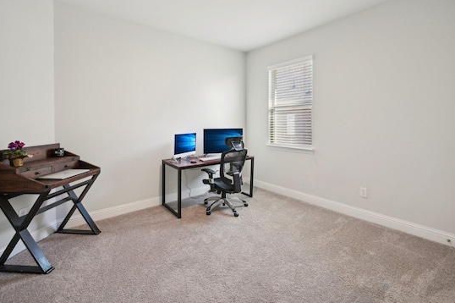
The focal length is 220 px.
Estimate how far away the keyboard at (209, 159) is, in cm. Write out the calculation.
Opposite edges: (199, 160), (220, 156)
Physical size ≈ 33.6 cm
Apparent size = sqrt((220 - 199)^2 + (160 - 156)^2) = 21 px
Distance = focal length * physical size / apparent size = 220 * 33.6 / 21 = 352.0 cm
